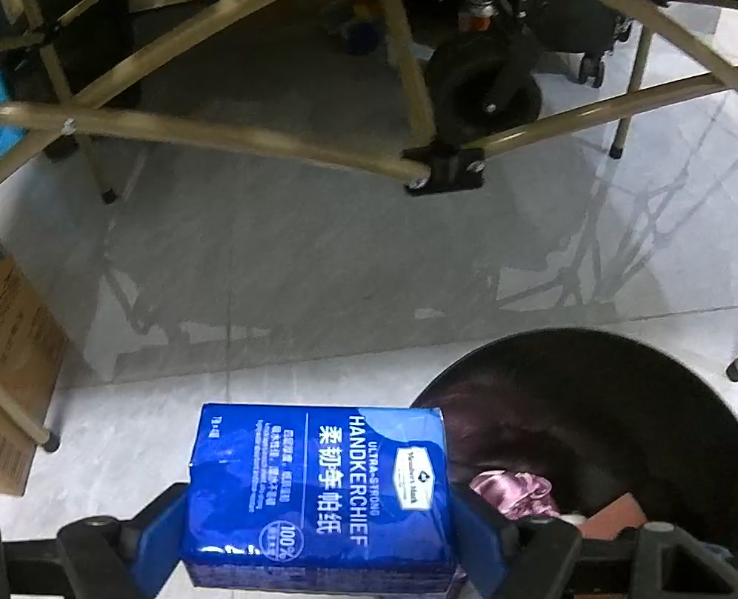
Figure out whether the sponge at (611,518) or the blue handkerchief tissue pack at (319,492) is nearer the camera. the blue handkerchief tissue pack
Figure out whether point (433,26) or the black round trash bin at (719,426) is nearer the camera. the black round trash bin at (719,426)
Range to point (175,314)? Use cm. 66.5 centimeters
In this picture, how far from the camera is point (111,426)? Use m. 0.567 meters
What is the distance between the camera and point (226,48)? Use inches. 44.4 inches
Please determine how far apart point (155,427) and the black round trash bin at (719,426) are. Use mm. 536 millimeters
